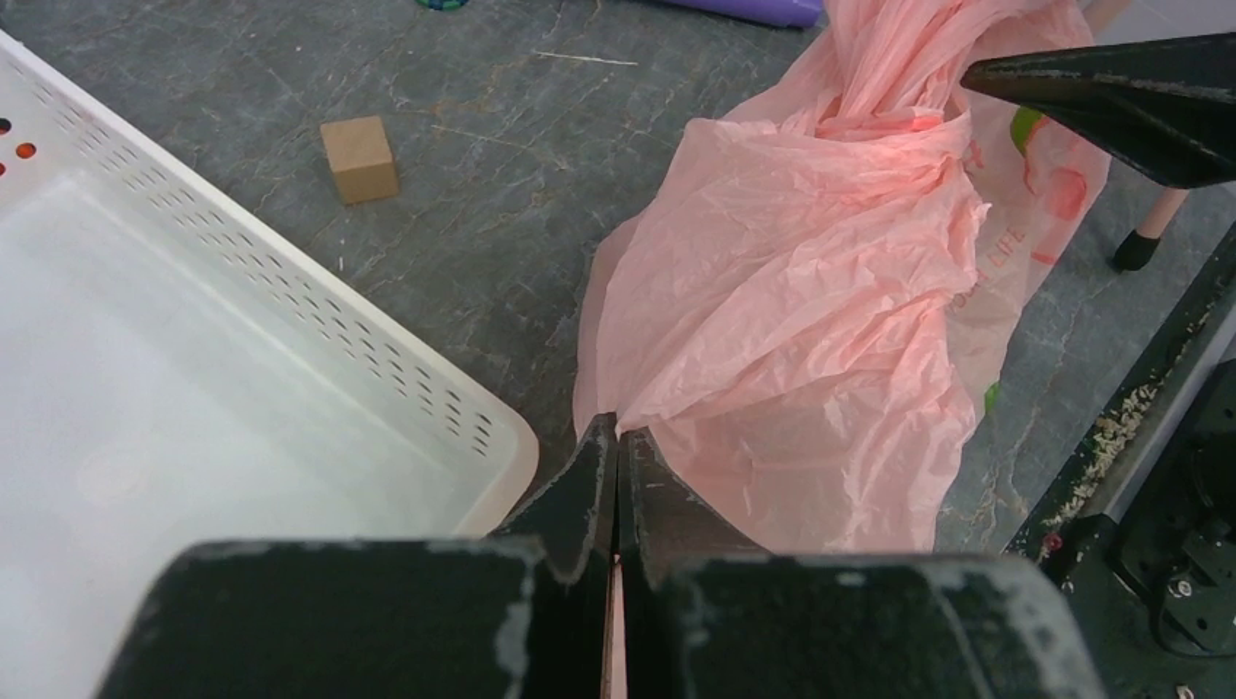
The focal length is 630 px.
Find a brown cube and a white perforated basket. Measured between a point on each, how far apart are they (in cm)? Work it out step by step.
Brown cube: at (357, 149), depth: about 31.9 cm
White perforated basket: at (229, 408), depth: about 28.6 cm
Difference in the image plane: about 13.6 cm
Depth difference = 31.9 - 28.6 = 3.3 cm
Total distance = sqrt(difference in the image plane^2 + depth difference^2) = sqrt(13.6^2 + 3.3^2) = 14.0 cm
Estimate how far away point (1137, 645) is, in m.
0.338
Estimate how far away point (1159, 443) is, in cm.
39.7
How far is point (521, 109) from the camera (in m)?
0.385
